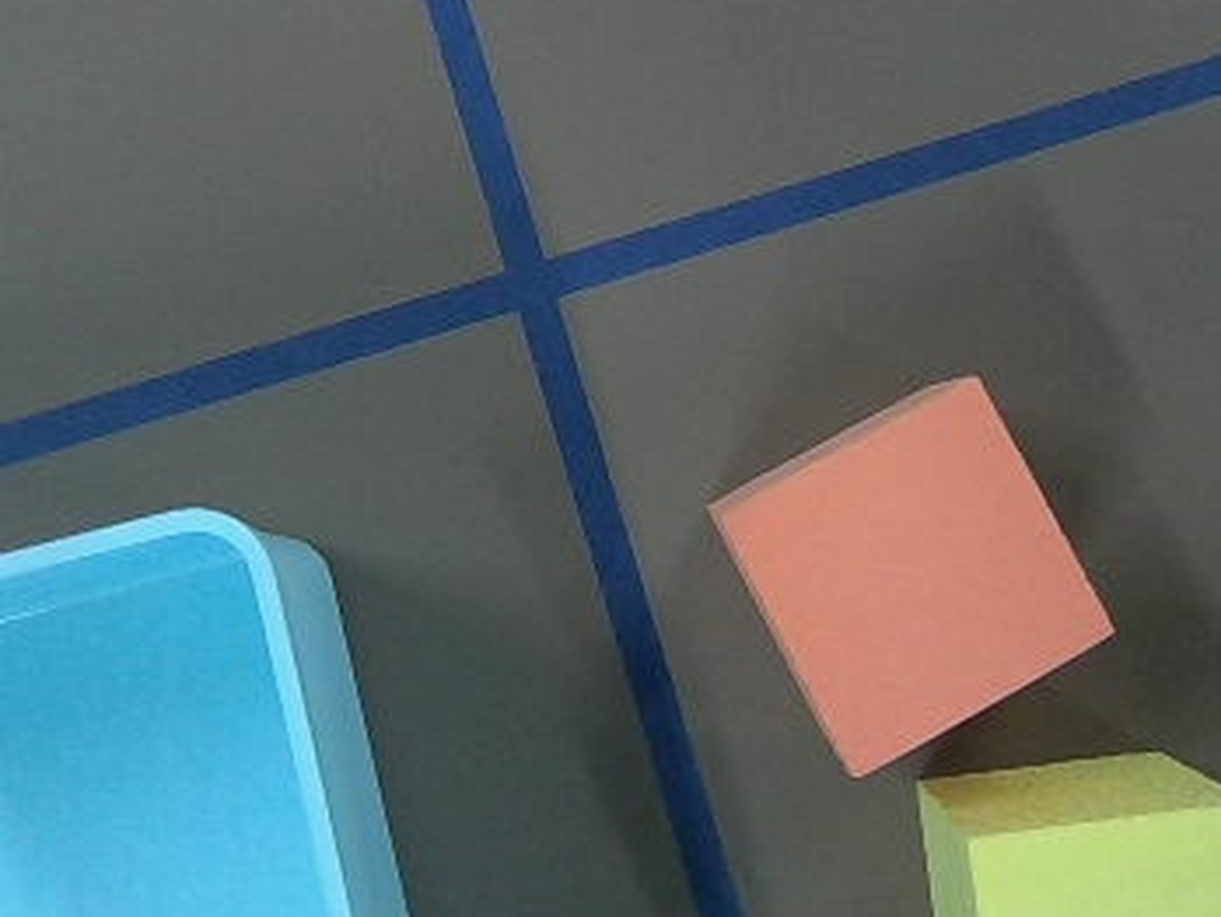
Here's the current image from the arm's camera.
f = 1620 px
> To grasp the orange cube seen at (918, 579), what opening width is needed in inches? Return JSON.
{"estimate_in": 2.4}
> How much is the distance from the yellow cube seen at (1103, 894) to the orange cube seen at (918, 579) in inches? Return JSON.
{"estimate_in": 2.8}
